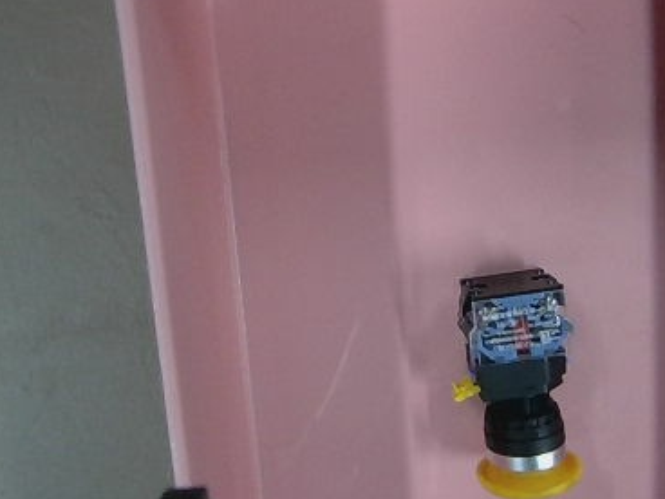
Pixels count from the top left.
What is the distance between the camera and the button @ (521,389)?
29.2cm
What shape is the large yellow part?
Round, like a disc
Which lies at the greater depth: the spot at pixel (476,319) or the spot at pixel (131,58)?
the spot at pixel (476,319)
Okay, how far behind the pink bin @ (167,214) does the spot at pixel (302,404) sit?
10.2cm
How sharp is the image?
The image is somewhat soft and grainy, with fine details hard to make out.
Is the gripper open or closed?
That can't be determined, because the gripper isn't clearly visible.
